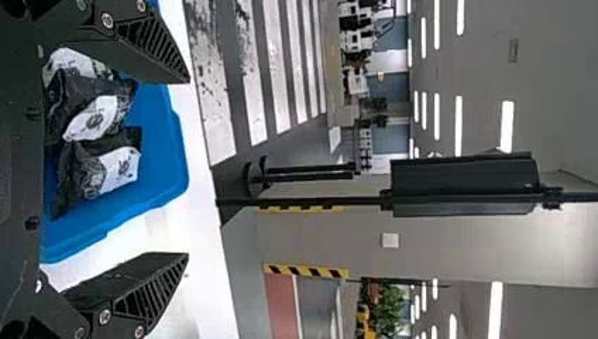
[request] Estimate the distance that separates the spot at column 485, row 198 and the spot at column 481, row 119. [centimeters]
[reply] ~382.2 centimeters
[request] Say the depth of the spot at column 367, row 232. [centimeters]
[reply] ~250.6 centimeters
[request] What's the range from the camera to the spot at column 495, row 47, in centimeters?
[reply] ~410.6 centimeters
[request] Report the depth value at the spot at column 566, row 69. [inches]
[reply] ~104.1 inches
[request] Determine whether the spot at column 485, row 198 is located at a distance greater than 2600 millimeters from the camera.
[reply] no
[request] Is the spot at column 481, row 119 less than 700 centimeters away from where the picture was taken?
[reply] yes
